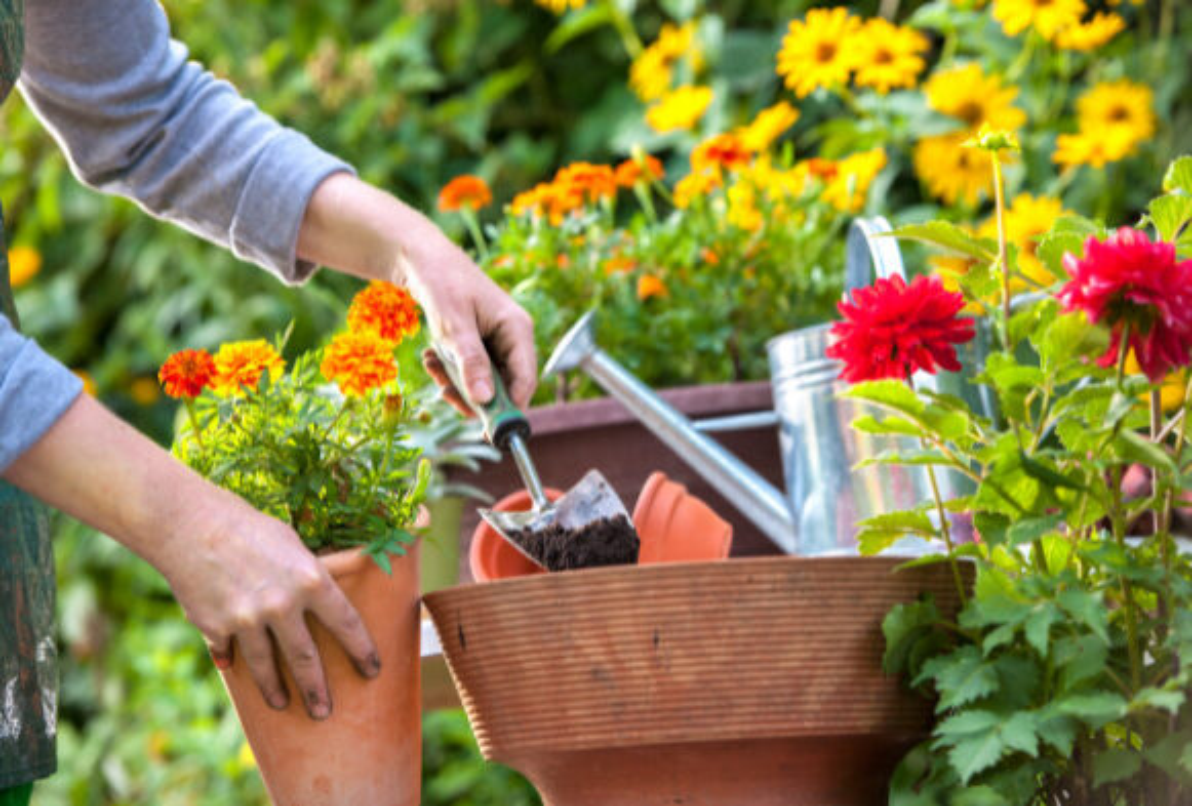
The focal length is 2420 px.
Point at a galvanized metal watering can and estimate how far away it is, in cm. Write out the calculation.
Pixel: (799, 423)
Edges: (544, 374), (967, 480)
Span in pixels = √((967 - 544)² + (480 - 374)²) = 436 px
True span ≈ 33.5 cm
Depth = focal length · true span / span in pixels = 2420 · 33.5 / 436 = 185.9 cm
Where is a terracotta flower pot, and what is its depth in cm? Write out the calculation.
Pixel: (358, 704)
Edges: (310, 804), (415, 548)
Span in pixels = √((415 - 310)² + (804 - 548)²) = 277 px
True span ≈ 17.3 cm
Depth = focal length · true span / span in pixels = 2420 · 17.3 / 277 = 151.1 cm
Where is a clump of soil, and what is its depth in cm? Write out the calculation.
Pixel: (583, 544)
Edges: (518, 544), (641, 542)
Span in pixels = √((641 - 518)² + (544 - 542)²) = 123 px
True span ≈ 8.0 cm
Depth = focal length · true span / span in pixels = 2420 · 8.0 / 123 = 157.4 cm
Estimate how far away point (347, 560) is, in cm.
149.5
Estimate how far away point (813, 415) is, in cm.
186.9
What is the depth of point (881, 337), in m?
1.449
